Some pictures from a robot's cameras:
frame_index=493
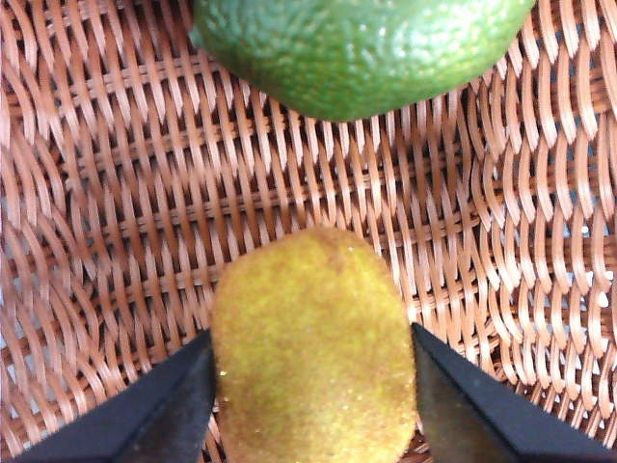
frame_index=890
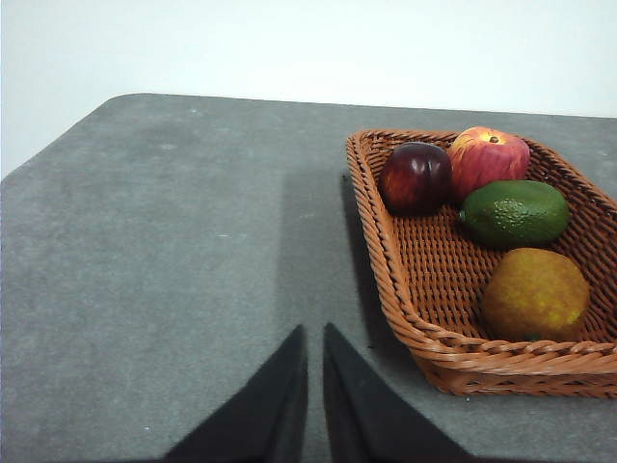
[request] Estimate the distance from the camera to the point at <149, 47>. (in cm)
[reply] About 65.3 centimeters from the camera.
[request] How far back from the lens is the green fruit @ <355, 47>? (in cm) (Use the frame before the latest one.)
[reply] I'd say 9.7 centimeters.
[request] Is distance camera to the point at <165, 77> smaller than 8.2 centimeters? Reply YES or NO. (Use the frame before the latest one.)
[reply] NO
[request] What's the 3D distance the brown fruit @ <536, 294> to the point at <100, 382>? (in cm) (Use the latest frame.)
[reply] Straight line: 24.8 centimeters.
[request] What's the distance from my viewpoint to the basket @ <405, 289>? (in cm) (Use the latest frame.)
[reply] Estimated at 23.6 centimeters.
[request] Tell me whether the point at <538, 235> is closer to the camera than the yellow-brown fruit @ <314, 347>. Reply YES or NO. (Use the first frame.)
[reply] NO
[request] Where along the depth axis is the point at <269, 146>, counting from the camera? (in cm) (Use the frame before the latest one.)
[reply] Depth: 14.0 centimeters.
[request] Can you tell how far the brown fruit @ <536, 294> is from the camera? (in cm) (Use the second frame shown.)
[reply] Estimated at 24.8 centimeters.
